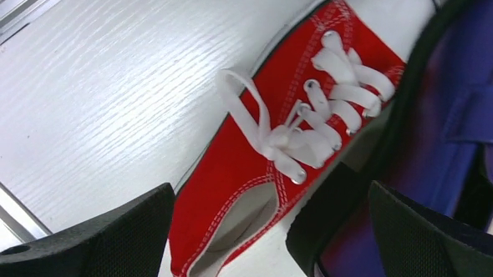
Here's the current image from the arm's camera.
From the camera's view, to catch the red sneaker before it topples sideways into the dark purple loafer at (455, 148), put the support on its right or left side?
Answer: right
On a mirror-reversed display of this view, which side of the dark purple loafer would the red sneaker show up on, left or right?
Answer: right
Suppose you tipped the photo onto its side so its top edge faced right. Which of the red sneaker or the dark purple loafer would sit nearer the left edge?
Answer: the dark purple loafer
